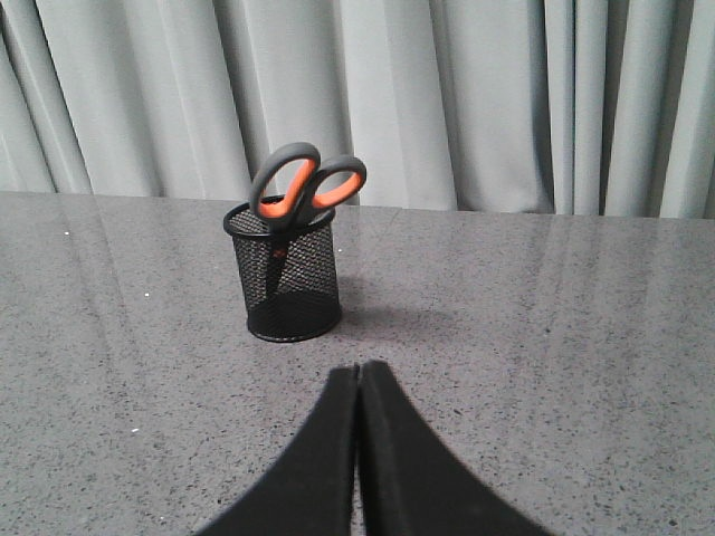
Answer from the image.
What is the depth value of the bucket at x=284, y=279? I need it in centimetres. Depth: 42.1 centimetres.
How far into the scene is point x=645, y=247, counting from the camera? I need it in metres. 0.547 metres or so.
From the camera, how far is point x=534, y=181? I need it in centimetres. It's 67.2 centimetres away.
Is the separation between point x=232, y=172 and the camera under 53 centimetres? No.
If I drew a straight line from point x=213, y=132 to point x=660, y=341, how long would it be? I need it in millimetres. Roughly 585 millimetres in a straight line.
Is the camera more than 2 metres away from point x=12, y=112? No.
